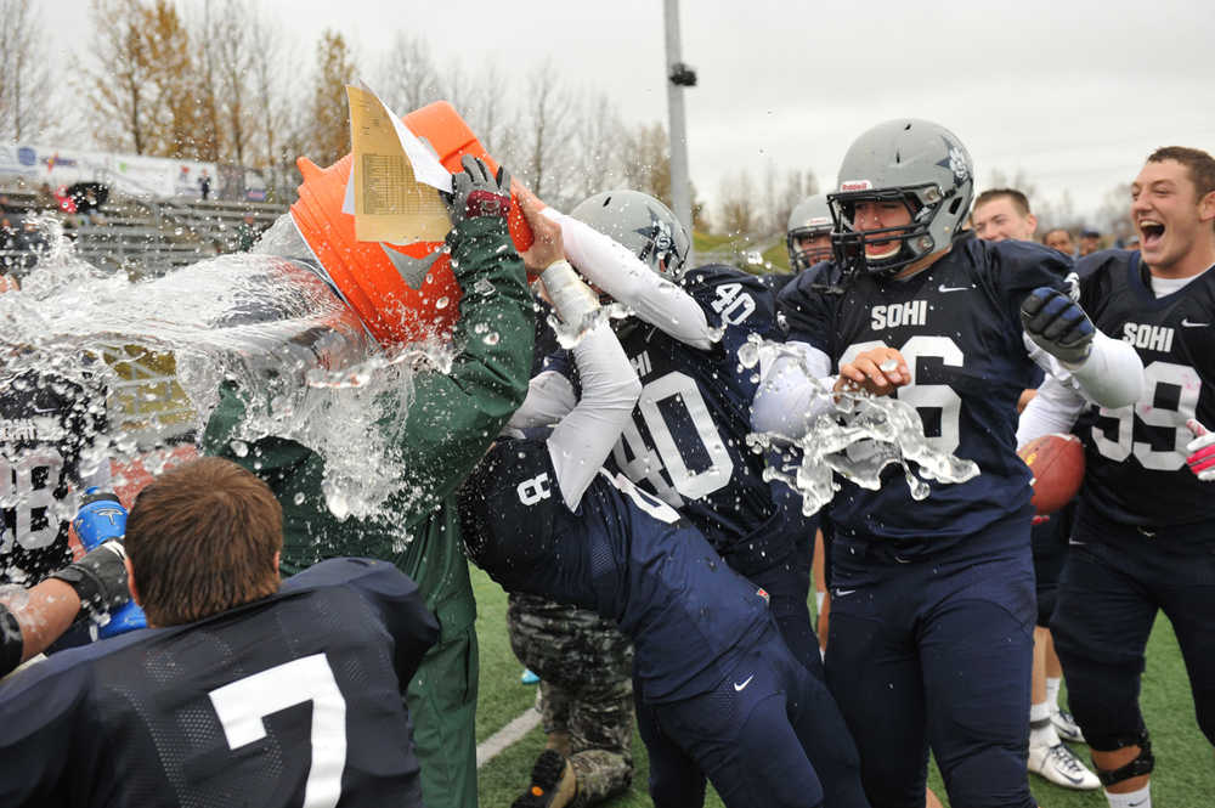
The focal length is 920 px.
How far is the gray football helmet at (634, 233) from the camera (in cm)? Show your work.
Opposite edges: (575, 205), (682, 274)
Actual size ~ 37.6 cm
Size in pixels = sqrt((682 - 575)**2 + (274 - 205)**2) = 127 px
Distance = focal length * actual size / size in pixels = 920 * 37.6 / 127 = 272.4 cm
